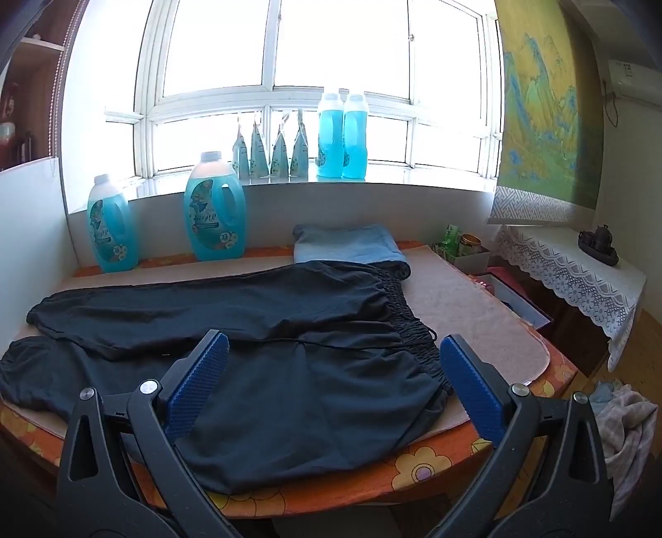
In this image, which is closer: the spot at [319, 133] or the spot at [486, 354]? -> The spot at [486, 354].
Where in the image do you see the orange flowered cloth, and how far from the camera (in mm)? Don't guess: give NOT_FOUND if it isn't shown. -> [418, 464], 193 mm
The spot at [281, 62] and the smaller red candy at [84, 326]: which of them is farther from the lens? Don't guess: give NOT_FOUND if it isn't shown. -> NOT_FOUND
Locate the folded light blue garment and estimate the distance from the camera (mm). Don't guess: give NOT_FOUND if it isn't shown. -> [348, 244], 647 mm
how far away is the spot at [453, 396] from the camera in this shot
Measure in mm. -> About 270 mm.
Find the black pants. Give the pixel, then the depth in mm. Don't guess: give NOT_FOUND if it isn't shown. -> [265, 348], 336 mm
